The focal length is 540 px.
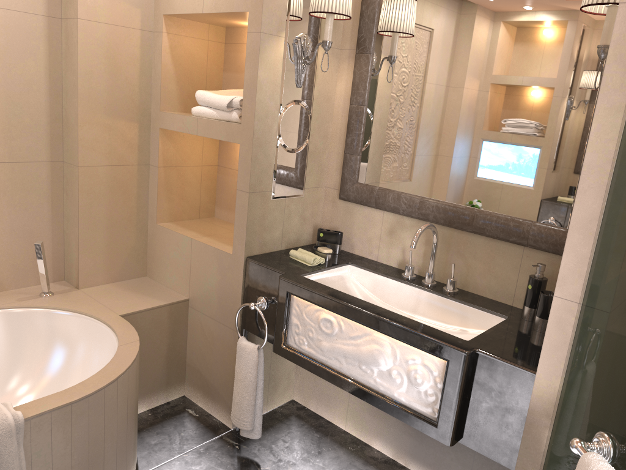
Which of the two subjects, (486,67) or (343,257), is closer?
(486,67)

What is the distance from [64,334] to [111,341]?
31 centimetres

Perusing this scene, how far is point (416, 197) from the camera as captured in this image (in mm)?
2283

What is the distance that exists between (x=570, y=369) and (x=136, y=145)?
94.1 inches

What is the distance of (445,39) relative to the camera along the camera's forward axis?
2.13 meters

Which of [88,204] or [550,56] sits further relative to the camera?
[88,204]

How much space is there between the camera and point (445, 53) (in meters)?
2.13

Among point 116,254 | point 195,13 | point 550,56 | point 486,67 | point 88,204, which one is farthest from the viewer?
point 116,254

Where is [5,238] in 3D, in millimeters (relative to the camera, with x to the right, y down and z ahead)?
(-1401, 18, 2473)

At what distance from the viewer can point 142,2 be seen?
8.29 feet

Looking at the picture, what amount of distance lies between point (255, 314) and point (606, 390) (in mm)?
1759

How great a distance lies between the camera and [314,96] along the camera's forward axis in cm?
244

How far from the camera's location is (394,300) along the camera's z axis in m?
2.27

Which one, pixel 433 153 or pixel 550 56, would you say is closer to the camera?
pixel 550 56

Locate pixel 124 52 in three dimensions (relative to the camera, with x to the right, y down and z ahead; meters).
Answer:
(-0.88, -0.85, 2.52)

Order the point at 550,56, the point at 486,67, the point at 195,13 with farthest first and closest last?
1. the point at 195,13
2. the point at 486,67
3. the point at 550,56

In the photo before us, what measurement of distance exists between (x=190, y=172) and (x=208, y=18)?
2.56 feet

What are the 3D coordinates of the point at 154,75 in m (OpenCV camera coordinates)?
(-0.77, -0.78, 2.64)

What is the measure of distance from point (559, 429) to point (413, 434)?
745 millimetres

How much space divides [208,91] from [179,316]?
3.57ft

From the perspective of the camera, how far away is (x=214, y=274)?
251cm

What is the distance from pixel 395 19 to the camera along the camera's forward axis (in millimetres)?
2264

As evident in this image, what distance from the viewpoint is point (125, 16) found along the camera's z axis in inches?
97.7
